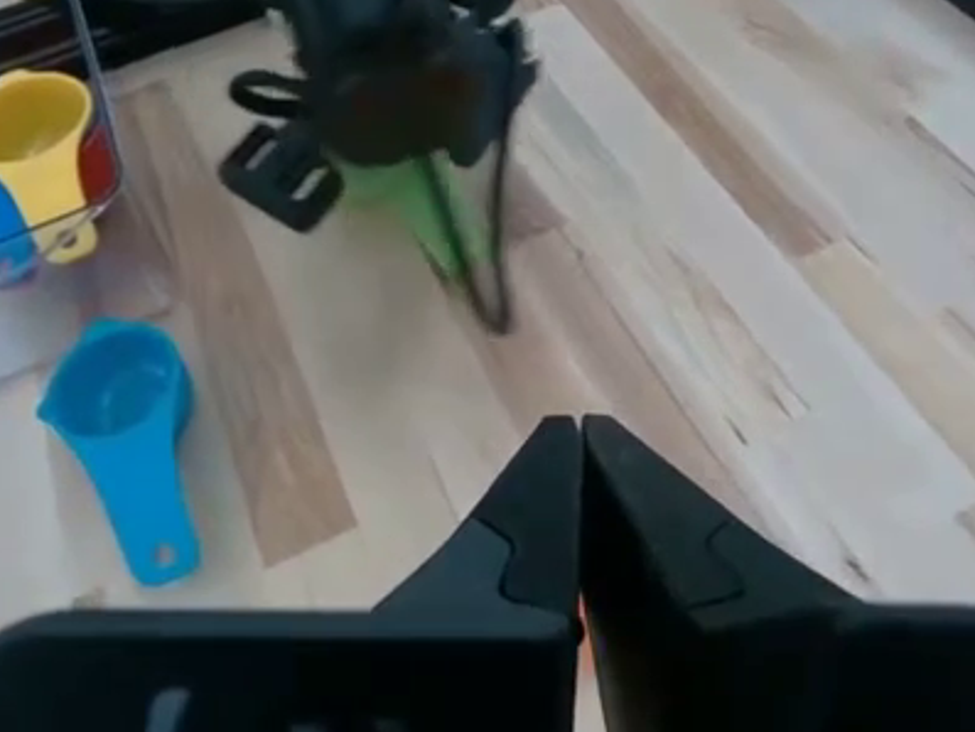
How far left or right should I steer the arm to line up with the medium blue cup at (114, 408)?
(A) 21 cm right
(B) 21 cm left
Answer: B
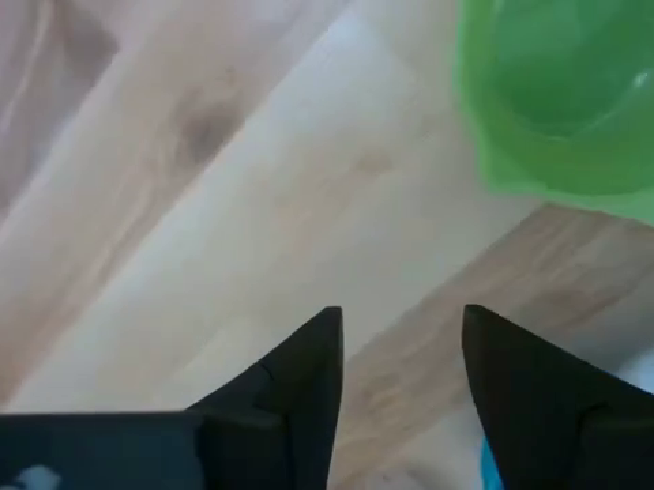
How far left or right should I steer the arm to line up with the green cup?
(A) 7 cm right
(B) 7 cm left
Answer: A
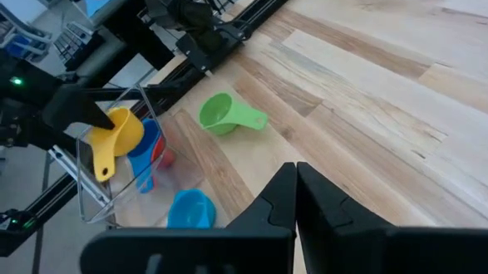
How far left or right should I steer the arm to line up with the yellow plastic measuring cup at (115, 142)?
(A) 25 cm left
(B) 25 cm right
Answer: A
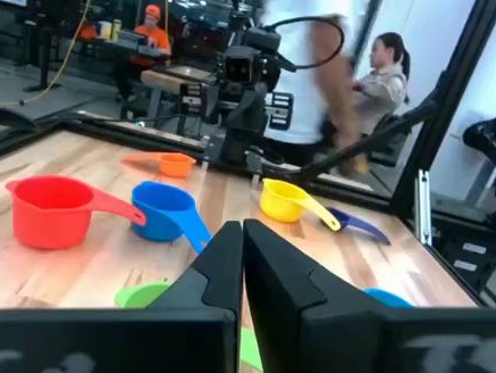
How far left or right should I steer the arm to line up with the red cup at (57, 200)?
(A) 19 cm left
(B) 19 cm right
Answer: A
